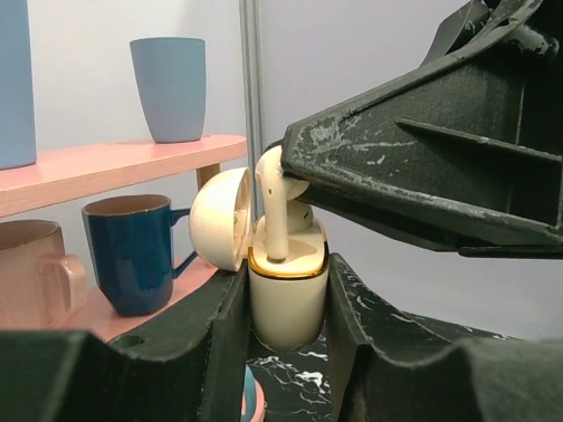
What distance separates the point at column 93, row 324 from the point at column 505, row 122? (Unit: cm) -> 41.6 cm or so.
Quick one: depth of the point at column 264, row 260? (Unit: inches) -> The camera is 4.6 in from the point at column 264, row 260.
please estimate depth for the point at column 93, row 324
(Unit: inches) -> 17.0 in, roughly.
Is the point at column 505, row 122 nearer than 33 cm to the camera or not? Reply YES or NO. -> YES
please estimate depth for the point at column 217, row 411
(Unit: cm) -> Close to 7.3 cm.
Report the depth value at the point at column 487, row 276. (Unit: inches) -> It's roughly 31.0 in from the lens.
